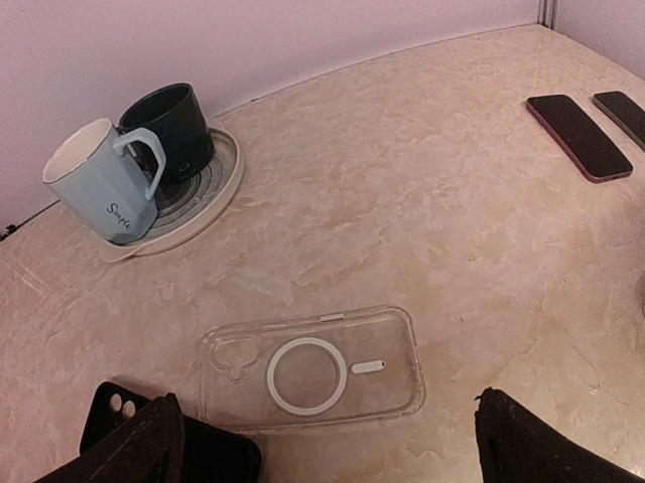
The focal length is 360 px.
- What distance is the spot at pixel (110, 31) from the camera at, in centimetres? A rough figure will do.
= 35
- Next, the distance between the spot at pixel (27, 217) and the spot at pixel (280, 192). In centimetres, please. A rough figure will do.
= 49
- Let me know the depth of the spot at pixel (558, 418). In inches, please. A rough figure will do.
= 7
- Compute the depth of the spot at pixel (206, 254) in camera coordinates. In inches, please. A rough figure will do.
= 12
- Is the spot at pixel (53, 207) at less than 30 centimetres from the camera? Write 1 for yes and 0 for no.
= 0
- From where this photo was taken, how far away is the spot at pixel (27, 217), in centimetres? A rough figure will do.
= 47
